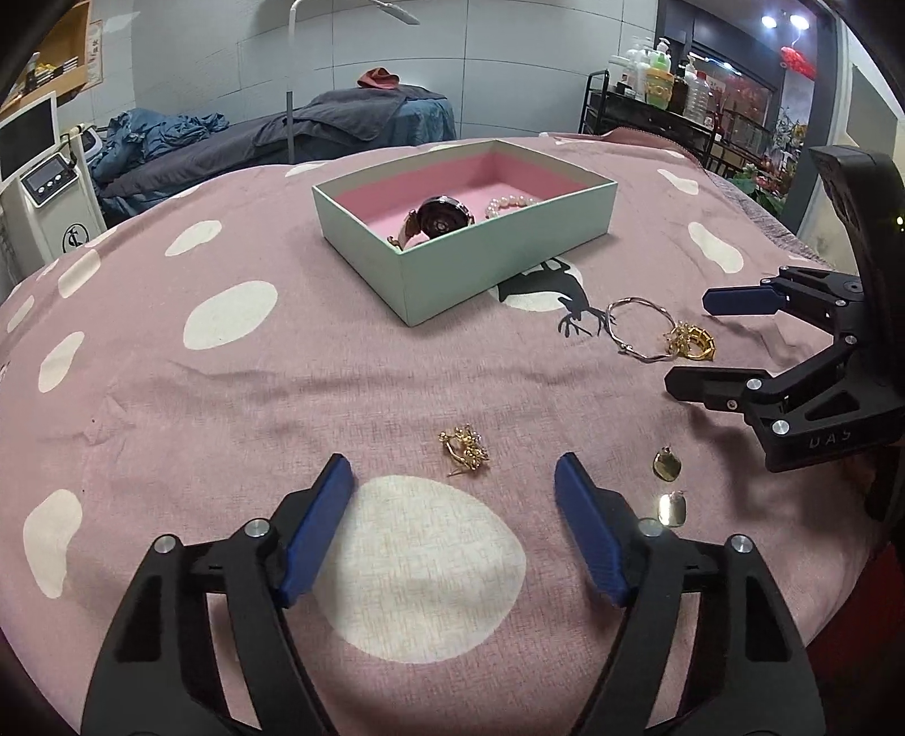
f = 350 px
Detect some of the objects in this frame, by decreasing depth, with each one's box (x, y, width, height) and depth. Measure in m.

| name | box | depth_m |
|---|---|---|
| black rolling cart | [578, 70, 138, 98] | 0.676 |
| pearl bracelet | [485, 195, 55, 24] | 0.275 |
| green pink box | [313, 140, 304, 186] | 0.272 |
| wristwatch | [387, 195, 88, 55] | 0.230 |
| gold brooch | [438, 424, 51, 53] | 0.134 |
| gold oval earring | [652, 446, 30, 36] | 0.125 |
| gold oval earring | [658, 491, 29, 37] | 0.112 |

